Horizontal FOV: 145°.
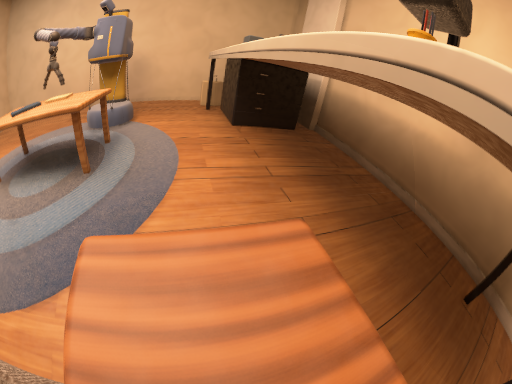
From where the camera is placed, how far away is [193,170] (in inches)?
47.11

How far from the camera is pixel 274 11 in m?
2.310

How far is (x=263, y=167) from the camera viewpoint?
4.518 ft

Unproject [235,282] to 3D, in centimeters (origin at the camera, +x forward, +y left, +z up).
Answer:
(18.5, 2.0, -8.9)

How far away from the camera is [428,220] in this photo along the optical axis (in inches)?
44.97

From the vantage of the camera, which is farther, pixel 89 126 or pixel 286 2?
pixel 286 2

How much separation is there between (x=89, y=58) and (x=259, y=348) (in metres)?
2.350

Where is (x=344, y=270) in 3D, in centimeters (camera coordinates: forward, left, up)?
(76.5, -37.8, -33.6)

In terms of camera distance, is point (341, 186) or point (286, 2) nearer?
point (341, 186)

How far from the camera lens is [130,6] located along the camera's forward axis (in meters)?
1.600

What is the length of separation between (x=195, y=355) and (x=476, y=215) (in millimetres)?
1680

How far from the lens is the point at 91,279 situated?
0.469ft

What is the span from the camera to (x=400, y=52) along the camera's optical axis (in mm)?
198

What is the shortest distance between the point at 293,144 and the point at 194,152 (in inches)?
37.27

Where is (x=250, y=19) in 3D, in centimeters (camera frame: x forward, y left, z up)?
(232.2, 8.5, 265.6)

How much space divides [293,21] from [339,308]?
3.788 meters

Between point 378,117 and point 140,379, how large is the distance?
210.1 centimetres

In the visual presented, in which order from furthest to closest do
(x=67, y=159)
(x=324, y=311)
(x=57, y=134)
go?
(x=57, y=134), (x=67, y=159), (x=324, y=311)

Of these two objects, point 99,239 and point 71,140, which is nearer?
point 99,239

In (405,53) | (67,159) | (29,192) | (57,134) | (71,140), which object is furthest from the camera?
(57,134)

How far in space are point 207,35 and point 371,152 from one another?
273.8 centimetres

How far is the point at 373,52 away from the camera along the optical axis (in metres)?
0.244

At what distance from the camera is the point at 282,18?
2.416m
